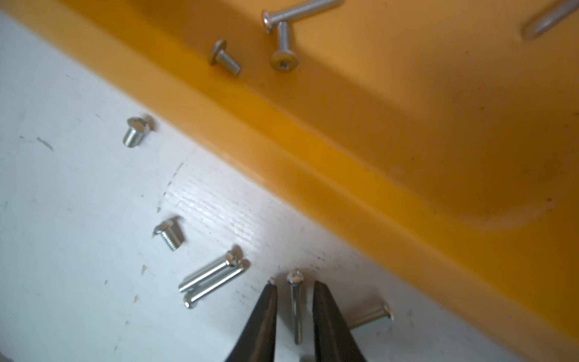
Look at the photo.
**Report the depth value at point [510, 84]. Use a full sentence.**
In camera coordinates, point [510, 84] has a depth of 8.0 cm.

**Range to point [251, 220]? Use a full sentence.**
Point [251, 220] lies at roughly 9.4 cm from the camera.

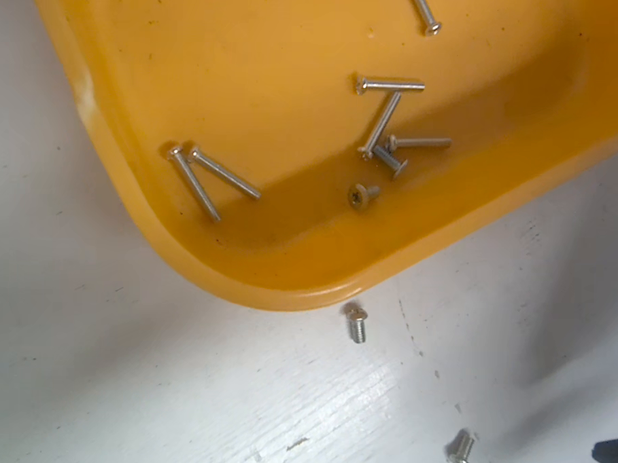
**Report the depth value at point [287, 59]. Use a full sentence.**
In camera coordinates, point [287, 59] has a depth of 19.8 cm.

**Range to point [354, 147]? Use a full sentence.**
Point [354, 147] lies at roughly 20.4 cm from the camera.

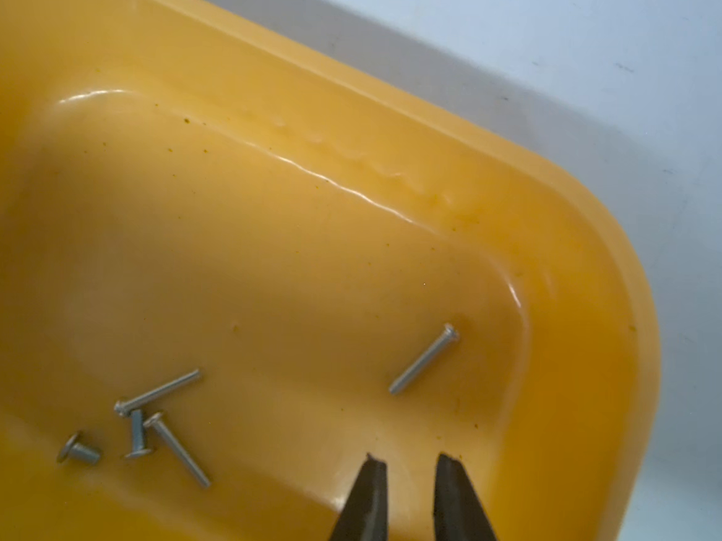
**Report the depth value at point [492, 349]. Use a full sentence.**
In camera coordinates, point [492, 349] has a depth of 16.4 cm.

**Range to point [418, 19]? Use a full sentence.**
Point [418, 19] lies at roughly 17.7 cm from the camera.

